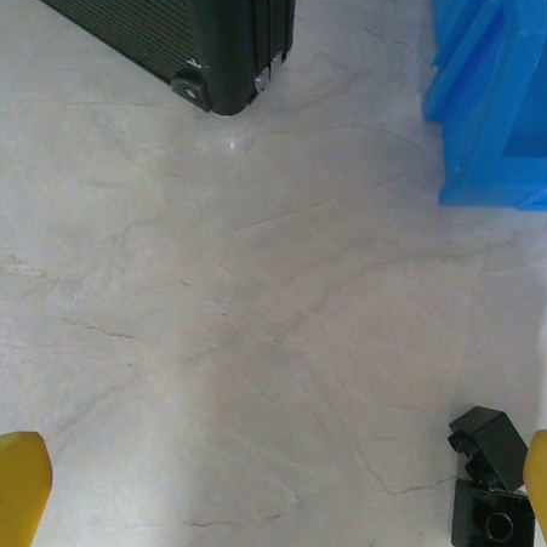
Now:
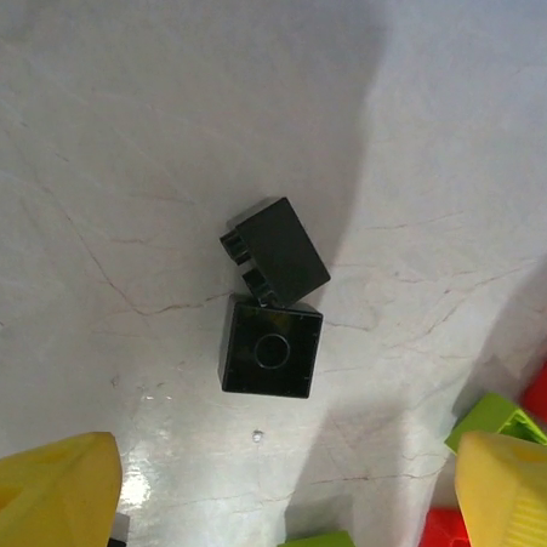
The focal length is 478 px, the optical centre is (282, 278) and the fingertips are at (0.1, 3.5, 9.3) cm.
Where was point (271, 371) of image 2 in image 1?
[500, 544]
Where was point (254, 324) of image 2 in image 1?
[485, 505]
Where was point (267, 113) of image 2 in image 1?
[471, 347]
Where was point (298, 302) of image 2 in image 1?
[519, 488]
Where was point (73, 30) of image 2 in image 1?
[349, 303]
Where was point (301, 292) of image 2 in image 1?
[522, 481]
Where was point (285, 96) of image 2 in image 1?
[483, 335]
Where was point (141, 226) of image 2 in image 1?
[390, 428]
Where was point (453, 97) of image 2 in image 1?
out of view
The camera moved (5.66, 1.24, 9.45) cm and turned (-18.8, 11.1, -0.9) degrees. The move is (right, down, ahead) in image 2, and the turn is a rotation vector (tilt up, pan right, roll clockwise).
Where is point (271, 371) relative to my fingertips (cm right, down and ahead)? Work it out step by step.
Same point in image 1: (500, 544)
Lens distortion: small
Corrected for the turn = (500, 544) rotated by (18.8, -11.1, 0.9) degrees = (376, 357)
Disparity in x = 376 - 271 = 105 px
Pixels from centre = 376 - 282 = 94 px
Depth = (focal length · move right - pixels from centre · move ahead) / disparity = (478 · 5.66 - 94 · 9.45) / 105 = (2705.48 - 888.3) / 105 = 1817.18 / 105 = 17.3 cm
Right of the camera = (x - centre x) · depth / focal length = (271 - 282) · 17.3 / 478 = -0.4 cm
Down from the camera = (y - centre y) · depth / focal length = (371 - 278) · 17.3 / 478 = 3.4 cm
Offset = (right, down, depth) - fingertips = (-0.4, 3.4, 17.3) - (0.1, 3.5, 9.3) = (-0.5, -0.1, 8.0) cm
Would the fingertips close on that exact spot? no
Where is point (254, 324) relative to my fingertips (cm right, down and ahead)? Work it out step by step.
Same point in image 1: (485, 505)
Lens distortion: small
Corrected for the turn = (485, 505) rotated by (18.8, -11.1, 0.9) degrees = (368, 328)
Disparity in x = 368 - 254 = 114 px
Pixels from centre = 368 - 282 = 86 px
Depth = (focal length · move right - pixels from centre · move ahead) / disparity = (478 · 5.66 - 86 · 9.45) / 114 = (2705.48 - 812.7) / 114 = 1892.78 / 114 = 16.6 cm
Right of the camera = (x - centre x) · depth / focal length = (254 - 282) · 16.6 / 478 = -1.0 cm
Down from the camera = (y - centre y) · depth / focal length = (324 - 278) · 16.6 / 478 = 1.6 cm
Offset = (right, down, depth) - fingertips = (-1.0, 1.6, 16.6) - (0.1, 3.5, 9.3) = (-1.1, -1.9, 7.3) cm
Would the fingertips close on that exact spot? no
